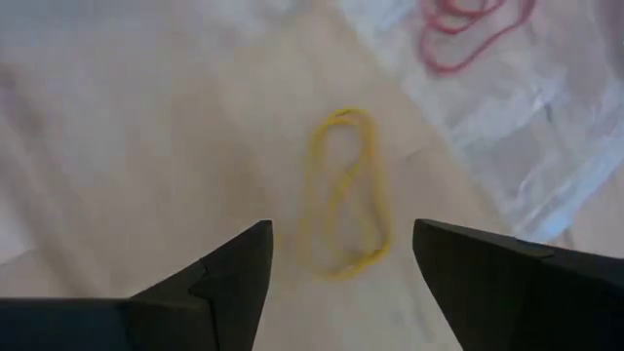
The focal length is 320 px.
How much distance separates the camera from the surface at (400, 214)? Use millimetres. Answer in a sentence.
The z-distance from the camera to the surface at (400, 214) is 150 mm.
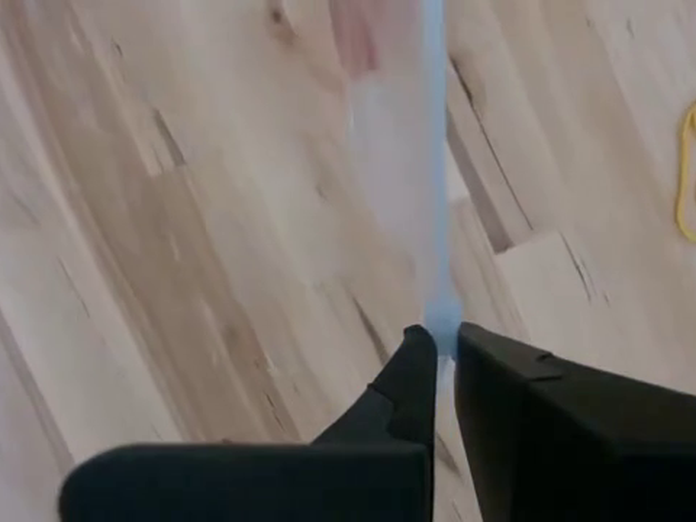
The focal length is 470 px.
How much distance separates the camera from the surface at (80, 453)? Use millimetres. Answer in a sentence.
The z-distance from the camera to the surface at (80, 453) is 233 mm.
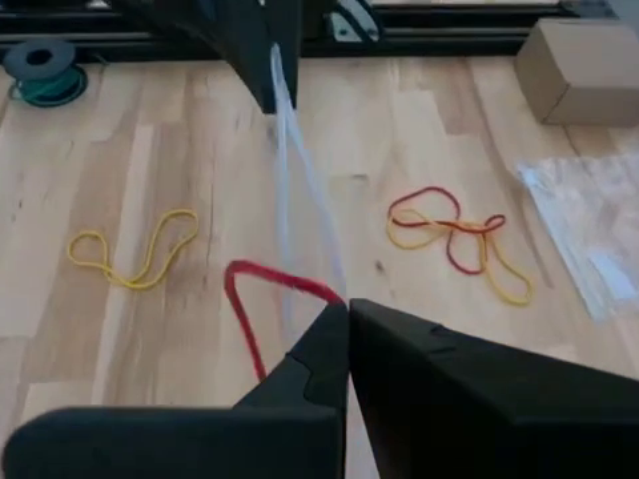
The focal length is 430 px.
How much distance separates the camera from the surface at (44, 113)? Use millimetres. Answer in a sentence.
The z-distance from the camera to the surface at (44, 113) is 420 mm.
